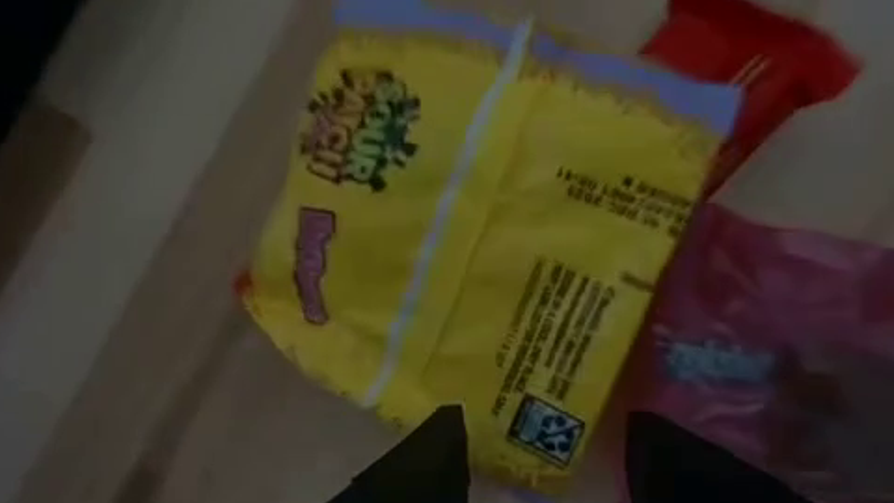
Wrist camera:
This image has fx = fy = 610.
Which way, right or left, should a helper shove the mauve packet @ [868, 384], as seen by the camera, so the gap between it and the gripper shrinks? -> Left.
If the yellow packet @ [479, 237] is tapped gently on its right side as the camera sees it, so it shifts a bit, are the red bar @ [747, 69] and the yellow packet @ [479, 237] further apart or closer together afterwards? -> Further apart.
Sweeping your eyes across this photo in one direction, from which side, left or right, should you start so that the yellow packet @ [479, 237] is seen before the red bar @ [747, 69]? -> Left.
